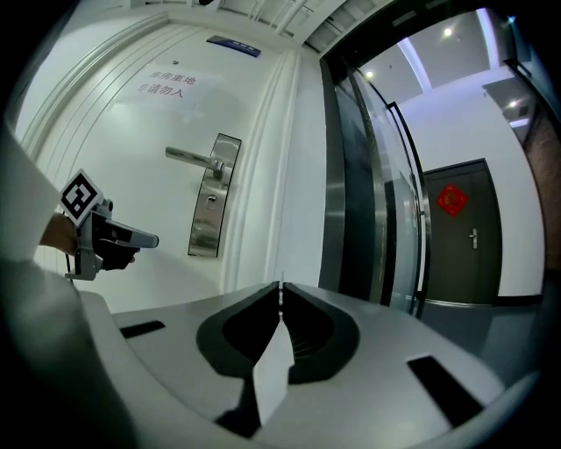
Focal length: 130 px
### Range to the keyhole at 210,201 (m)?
About 0.296 m.

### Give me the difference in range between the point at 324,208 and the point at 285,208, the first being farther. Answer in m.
About 0.079 m.

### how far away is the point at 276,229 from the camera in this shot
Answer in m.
About 0.323 m.

